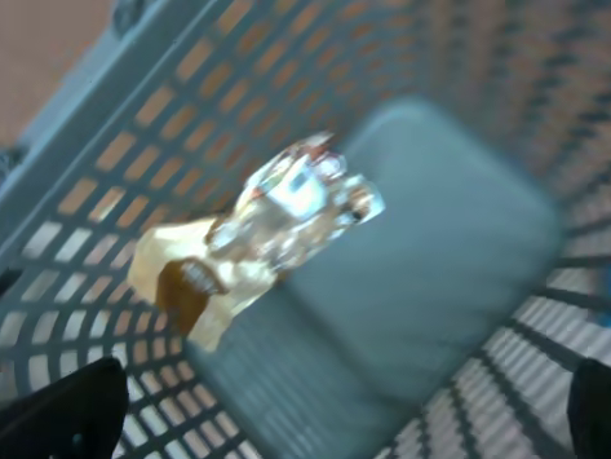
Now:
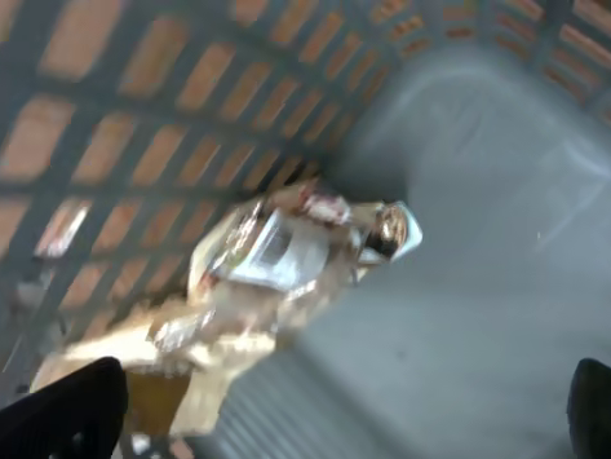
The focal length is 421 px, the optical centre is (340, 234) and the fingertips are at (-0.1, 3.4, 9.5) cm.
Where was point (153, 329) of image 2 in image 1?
[213, 225]
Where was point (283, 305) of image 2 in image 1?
[289, 240]
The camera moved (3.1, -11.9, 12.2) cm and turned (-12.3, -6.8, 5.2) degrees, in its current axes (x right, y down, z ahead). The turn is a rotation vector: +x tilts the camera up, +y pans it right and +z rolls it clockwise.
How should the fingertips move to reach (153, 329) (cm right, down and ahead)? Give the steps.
In image 1: (213, 225)
Lens distortion: small
With the camera's turn undone = (213, 225) rotated by (12.3, 6.8, -5.2) degrees = (259, 144)
Parallax in y = 144 - 329 = -185 px
Pixels from centre = 144 - 234 = -90 px
Depth = (focal length * move down - pixels from centre * move ahead) / parallax = (421 * (-11.9) - (-90) * 12.2) / (-185) = (-5009.9 - (-1098)) / (-185) = -3911.9 / (-185) = 21.1 cm
Right of the camera = (x - centre x) * depth / focal length = (153 - 340) * 21.1 / 421 = -9.4 cm
Down from the camera = (y - centre y) * depth / focal length = (329 - 234) * 21.1 / 421 = 4.8 cm
Offset = (right, down, depth) - fingertips = (-9.4, 4.8, 21.1) - (-0.1, 3.4, 9.5) = (-9.3, 1.4, 11.6) cm
Between the fingers? no
